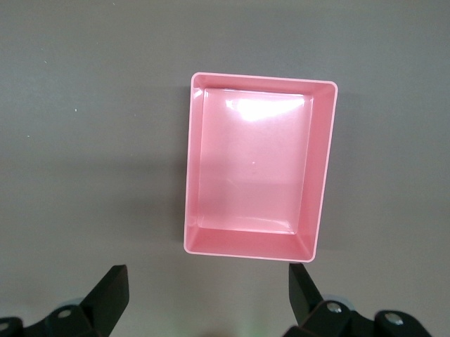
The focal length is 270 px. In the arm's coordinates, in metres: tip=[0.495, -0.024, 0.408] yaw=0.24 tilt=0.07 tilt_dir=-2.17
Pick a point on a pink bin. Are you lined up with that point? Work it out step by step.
Pink bin: pixel (260, 130)
Spot straight below the gripper: (229, 166)
Error right in the picture ≈ 0.063 m
Error up in the picture ≈ 0.074 m
Picture right, in the arm's axes = (cos(yaw), sin(yaw)) = (cos(0.24), sin(0.24)) = (0.971, 0.238)
Picture up, in the arm's axes = (-sin(yaw), cos(yaw)) = (-0.238, 0.971)
Move = error right · picture right + error up · picture up = 0.063 · (0.971, 0.238) + 0.074 · (-0.238, 0.971) = (0.044, 0.087) m
Target = tip + move = (0.495, -0.024) + (0.044, 0.087) = (0.539, 0.063) m
Length of the move = √(0.044² + 0.087²) = 0.097 m
Lined up (within 0.02 m)? 0.097 ≥ 0.02, so no
